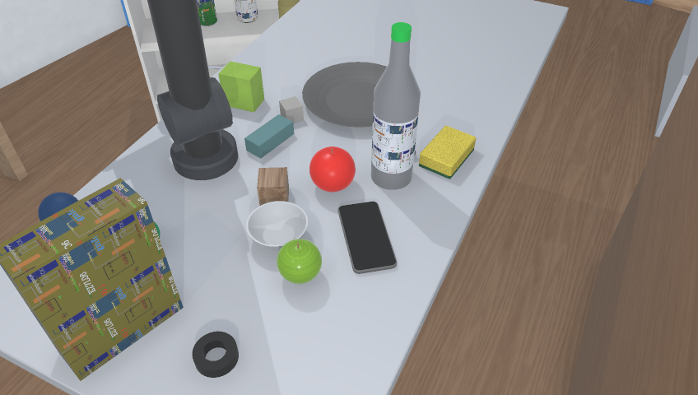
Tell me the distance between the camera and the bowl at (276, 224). about 998 millimeters
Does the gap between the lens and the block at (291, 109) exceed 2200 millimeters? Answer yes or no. no
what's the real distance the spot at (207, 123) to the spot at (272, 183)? about 154 millimeters
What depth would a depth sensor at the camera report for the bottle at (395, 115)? about 946 millimeters
